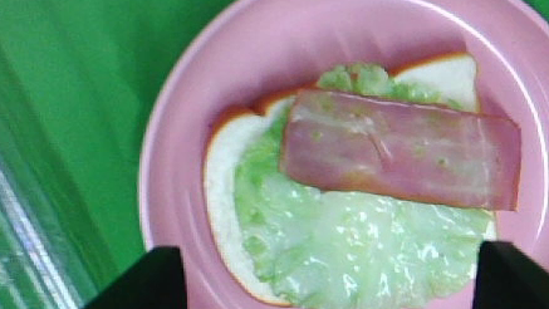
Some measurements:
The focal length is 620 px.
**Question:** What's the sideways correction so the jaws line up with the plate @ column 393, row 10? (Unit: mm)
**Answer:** Right by 33 mm

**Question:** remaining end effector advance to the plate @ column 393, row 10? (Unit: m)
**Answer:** 0.183 m

